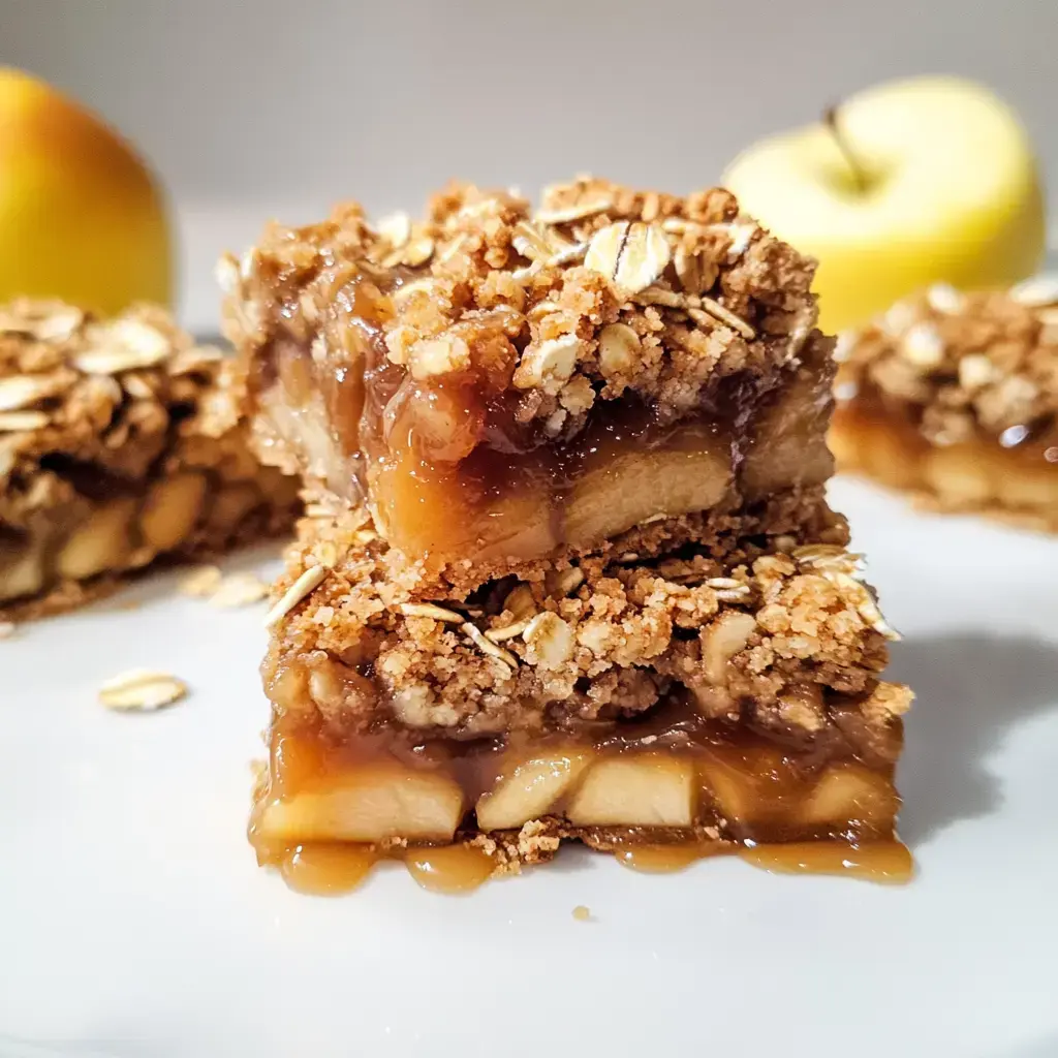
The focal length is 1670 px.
> Who's farther from the camera here, the apple slice located at (x=369, y=807) or the yellow apple located at (x=899, y=193)?
The yellow apple lies farther out.
> How far is the apple slice located at (x=369, y=807) to the yellow apple located at (x=899, y=193)? Answer in centimeters.
Estimated: 21.6 centimetres.
> Is the spot at (x=139, y=783) nearer the camera than the spot at (x=806, y=216), or is it the reverse?
The spot at (x=139, y=783) is the nearer one.
> Depth reading at the spot at (x=912, y=618)? Answer in centimeters.
Estimated at 25.4 centimetres.
> Need depth of the spot at (x=1048, y=763) from the camera. Answer in centimeters.
Close to 21.4 centimetres.
